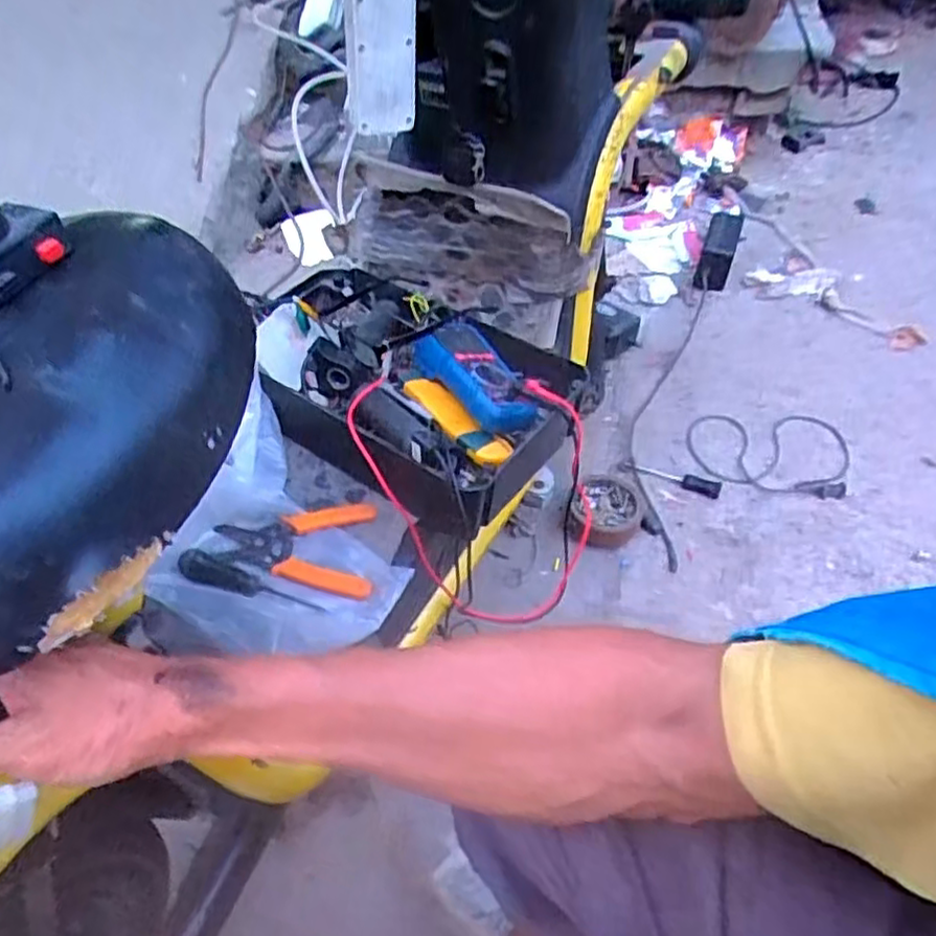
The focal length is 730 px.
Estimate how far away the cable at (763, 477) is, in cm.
117.6
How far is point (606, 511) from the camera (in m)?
1.064
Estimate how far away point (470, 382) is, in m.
0.704
